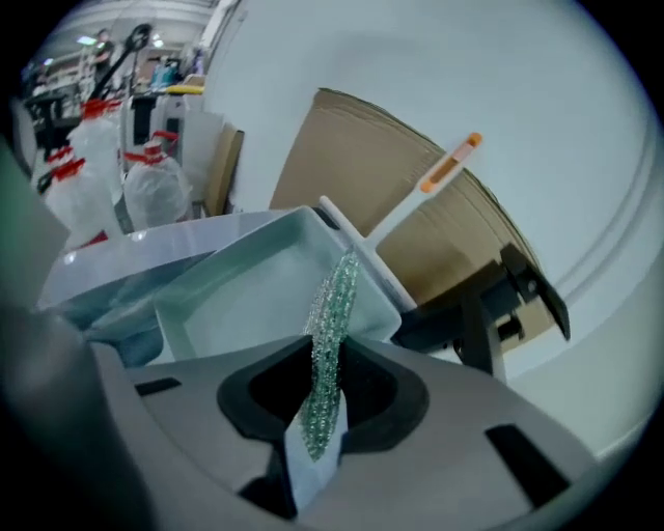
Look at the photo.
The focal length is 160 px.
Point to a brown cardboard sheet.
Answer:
(385, 197)
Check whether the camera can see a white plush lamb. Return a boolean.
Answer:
False
